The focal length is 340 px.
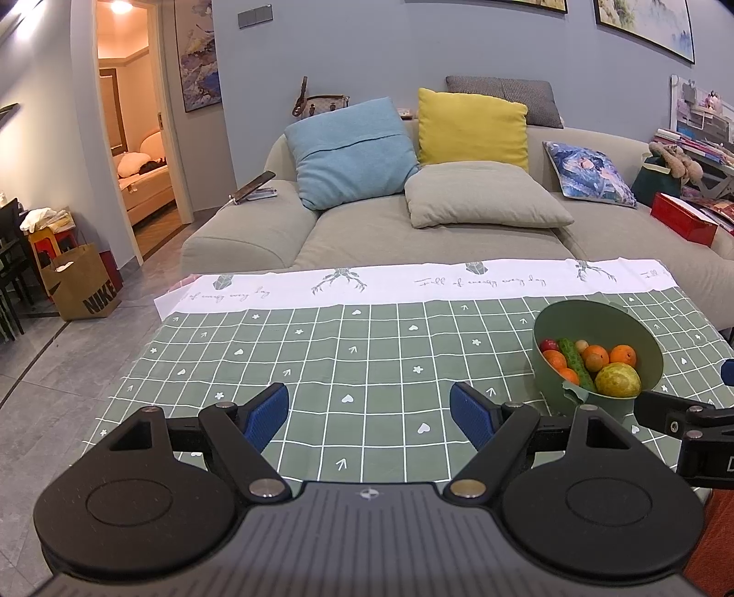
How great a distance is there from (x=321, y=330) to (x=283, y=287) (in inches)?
7.28

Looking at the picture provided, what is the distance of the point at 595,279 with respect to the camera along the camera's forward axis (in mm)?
631

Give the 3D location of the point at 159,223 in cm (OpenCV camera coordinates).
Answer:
(-215.0, -86.1, 296.1)

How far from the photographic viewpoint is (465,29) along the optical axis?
1111 mm

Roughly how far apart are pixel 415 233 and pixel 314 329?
42.7 cm

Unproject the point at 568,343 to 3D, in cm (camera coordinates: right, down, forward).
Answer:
(28.7, 5.2, 43.1)

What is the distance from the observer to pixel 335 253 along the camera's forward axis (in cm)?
83.1

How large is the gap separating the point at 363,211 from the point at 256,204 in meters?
0.34

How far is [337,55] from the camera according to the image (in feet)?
4.00

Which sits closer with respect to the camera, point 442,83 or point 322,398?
point 322,398

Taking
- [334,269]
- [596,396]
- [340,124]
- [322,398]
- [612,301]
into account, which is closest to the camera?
[596,396]

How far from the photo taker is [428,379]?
0.46 meters

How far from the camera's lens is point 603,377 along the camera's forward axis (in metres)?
0.36

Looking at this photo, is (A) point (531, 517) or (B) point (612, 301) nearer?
(A) point (531, 517)

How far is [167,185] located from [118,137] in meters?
1.83

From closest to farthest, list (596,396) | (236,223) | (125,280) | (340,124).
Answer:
1. (596,396)
2. (236,223)
3. (340,124)
4. (125,280)

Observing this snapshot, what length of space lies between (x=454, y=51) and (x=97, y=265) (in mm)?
2120

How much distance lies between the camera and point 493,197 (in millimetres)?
843

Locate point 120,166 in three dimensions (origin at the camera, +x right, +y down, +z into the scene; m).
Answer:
(-3.488, -1.979, 3.566)

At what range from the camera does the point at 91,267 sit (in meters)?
1.41

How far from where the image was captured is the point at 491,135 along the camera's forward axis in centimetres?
110.5

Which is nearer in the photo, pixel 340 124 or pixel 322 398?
pixel 322 398

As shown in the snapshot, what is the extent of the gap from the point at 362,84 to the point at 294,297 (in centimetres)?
116.2
